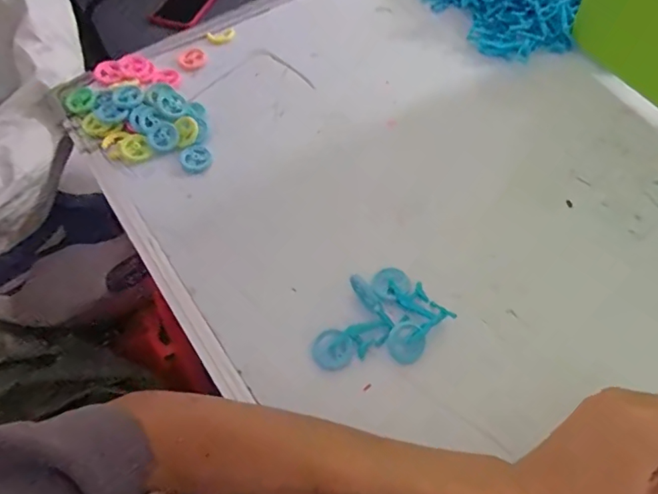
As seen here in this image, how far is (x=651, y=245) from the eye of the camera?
417 millimetres

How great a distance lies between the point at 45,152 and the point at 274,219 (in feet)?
0.782

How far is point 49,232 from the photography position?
23.99 inches

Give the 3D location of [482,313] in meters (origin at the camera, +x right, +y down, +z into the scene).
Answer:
(0.120, 0.052, 0.388)

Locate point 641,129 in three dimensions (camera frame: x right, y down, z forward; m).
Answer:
(0.303, -0.113, 0.476)

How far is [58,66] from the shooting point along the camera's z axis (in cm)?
57.1

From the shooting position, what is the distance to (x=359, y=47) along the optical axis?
538mm

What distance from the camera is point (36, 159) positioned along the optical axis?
482 millimetres

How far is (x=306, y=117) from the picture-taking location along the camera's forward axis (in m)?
0.486

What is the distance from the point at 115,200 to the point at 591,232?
0.420 m

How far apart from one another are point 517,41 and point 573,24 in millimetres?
59

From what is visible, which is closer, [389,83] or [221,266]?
[221,266]

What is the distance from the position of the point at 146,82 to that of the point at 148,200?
14.8 cm

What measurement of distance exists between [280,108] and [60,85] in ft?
0.758

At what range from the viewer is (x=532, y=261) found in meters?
0.414

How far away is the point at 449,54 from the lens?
54.2cm

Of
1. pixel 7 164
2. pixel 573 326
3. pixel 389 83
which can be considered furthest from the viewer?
pixel 389 83

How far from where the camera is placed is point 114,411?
31.6 centimetres

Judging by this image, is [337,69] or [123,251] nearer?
[337,69]

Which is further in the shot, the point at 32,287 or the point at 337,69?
the point at 32,287

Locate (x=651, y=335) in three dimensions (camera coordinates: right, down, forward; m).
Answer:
(0.248, 0.068, 0.379)

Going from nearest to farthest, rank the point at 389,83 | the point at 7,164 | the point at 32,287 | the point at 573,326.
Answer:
the point at 573,326
the point at 7,164
the point at 389,83
the point at 32,287

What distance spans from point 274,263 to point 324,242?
4.5 cm
